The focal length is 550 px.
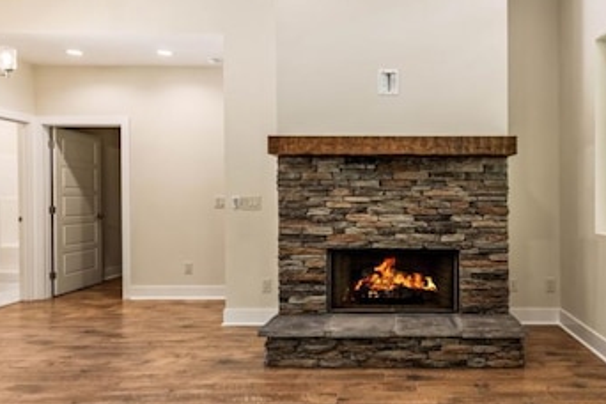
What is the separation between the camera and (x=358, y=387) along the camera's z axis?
3.07m

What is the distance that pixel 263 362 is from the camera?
3.64 metres

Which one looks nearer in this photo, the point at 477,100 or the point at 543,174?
the point at 477,100

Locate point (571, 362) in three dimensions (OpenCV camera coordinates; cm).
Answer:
(174, 104, 335)

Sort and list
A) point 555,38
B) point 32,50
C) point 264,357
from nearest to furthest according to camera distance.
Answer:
point 264,357, point 555,38, point 32,50

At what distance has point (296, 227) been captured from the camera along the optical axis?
394 centimetres

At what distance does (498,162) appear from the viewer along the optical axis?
3758 mm

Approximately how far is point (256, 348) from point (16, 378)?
4.85ft

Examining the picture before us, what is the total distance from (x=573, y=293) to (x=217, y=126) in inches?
162

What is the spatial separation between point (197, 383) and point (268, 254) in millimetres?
1716

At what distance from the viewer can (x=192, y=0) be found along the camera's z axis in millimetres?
5005

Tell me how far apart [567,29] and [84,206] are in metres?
5.87

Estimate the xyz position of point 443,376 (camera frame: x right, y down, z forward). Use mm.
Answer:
(857, 1054, 3201)

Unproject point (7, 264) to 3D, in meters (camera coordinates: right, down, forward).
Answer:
(-4.05, 0.88, 8.10)

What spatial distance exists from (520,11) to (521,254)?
2084 millimetres

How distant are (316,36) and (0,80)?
3.67 meters

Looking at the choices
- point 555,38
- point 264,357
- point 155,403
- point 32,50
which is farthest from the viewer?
point 32,50

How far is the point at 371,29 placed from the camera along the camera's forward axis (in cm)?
391

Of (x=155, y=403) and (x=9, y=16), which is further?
(x=9, y=16)

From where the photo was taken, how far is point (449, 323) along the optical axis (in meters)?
3.52

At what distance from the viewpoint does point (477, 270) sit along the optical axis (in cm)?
376

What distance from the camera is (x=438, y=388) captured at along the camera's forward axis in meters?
2.98

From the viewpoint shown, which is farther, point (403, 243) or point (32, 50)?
point (32, 50)
